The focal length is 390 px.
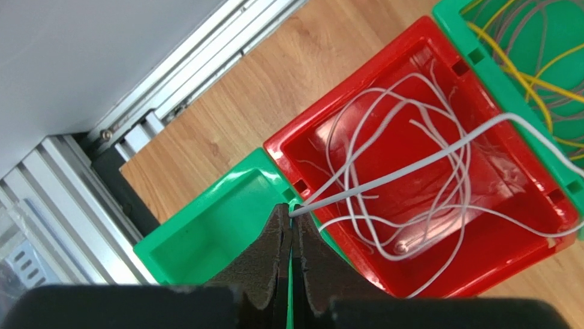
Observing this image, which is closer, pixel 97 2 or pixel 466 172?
pixel 97 2

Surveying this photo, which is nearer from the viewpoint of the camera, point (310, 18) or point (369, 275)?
point (369, 275)

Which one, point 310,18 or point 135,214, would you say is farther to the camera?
point 135,214

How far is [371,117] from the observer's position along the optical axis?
0.30 meters

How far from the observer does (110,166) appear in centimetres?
37.4

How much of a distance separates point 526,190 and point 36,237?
0.42 m

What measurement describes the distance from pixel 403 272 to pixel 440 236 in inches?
1.59

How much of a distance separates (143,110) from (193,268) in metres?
0.16

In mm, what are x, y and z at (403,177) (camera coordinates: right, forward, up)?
(86, 302, -10)

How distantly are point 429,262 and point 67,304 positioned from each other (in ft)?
1.01

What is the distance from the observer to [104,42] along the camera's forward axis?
286 millimetres

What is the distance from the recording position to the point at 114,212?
0.37 meters

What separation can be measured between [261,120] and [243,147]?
0.03 metres

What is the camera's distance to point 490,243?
0.28 m

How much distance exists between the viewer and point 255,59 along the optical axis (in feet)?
1.02

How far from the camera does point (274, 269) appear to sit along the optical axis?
8.5 centimetres

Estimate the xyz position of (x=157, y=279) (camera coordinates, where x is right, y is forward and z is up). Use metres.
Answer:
(-0.094, 0.271, -0.080)

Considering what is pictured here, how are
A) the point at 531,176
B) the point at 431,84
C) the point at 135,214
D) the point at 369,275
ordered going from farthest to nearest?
the point at 135,214, the point at 431,84, the point at 369,275, the point at 531,176

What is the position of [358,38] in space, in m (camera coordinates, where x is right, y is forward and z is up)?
(0.050, 0.293, 0.095)

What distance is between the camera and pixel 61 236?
37.5 centimetres

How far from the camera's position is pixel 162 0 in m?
0.29

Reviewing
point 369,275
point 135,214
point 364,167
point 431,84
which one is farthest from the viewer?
point 135,214

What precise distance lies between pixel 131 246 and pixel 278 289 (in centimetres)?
32.9
